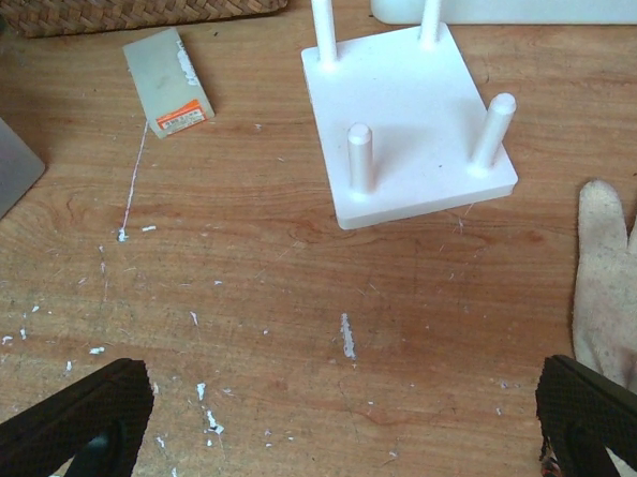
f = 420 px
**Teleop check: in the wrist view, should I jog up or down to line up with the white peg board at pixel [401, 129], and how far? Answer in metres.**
0.006 metres up

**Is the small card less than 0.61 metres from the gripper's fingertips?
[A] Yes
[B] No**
A

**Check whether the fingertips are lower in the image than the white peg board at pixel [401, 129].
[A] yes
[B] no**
A

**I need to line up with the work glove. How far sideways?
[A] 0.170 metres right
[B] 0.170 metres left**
A

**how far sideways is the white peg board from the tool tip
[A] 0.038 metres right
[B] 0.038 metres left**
A

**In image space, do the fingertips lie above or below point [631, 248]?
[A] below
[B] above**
A

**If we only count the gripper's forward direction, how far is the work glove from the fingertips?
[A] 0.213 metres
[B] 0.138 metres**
B

